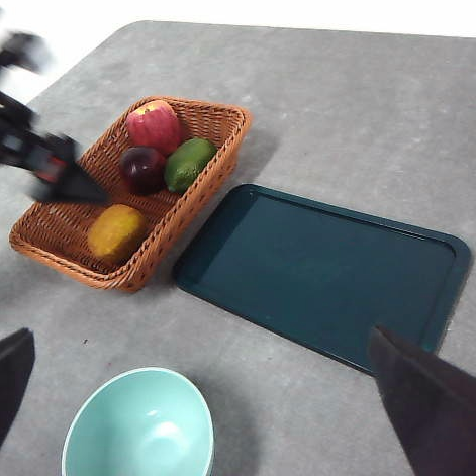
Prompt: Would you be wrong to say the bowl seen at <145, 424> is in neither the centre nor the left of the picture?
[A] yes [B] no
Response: A

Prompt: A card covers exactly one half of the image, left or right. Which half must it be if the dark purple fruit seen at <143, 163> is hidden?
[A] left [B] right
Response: A

